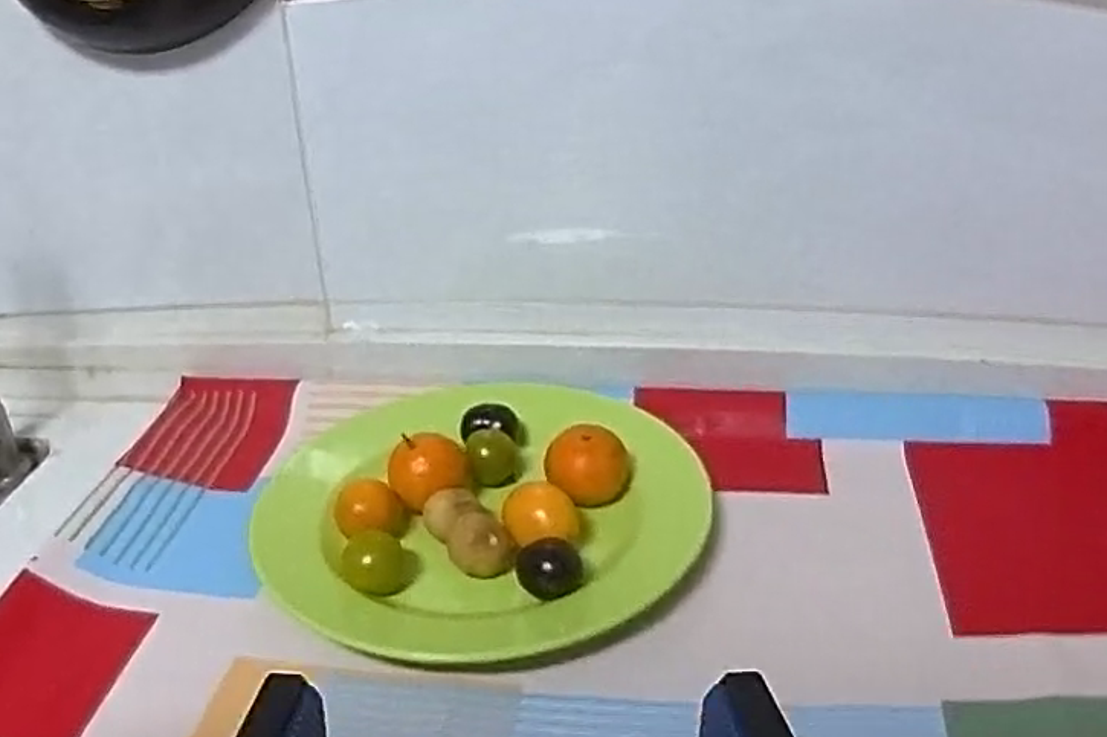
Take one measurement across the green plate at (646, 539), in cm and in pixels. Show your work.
Real size ≈ 21.6 cm
Edges: (249, 537), (712, 513)
Size in pixels = √((712 − 249)² + (537 − 513)²) = 464 px
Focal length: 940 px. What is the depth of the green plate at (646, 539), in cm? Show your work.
Depth = focal length × real size ÷ size in pixels = 940 × 21.6 ÷ 464 = 43.8 cm
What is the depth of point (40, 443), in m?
0.575
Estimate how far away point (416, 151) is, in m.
0.500
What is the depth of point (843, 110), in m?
0.442
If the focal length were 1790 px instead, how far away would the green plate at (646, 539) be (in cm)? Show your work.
Depth = focal length × real size ÷ size in pixels = 1790 × 21.6 ÷ 464 = 83.3 cm
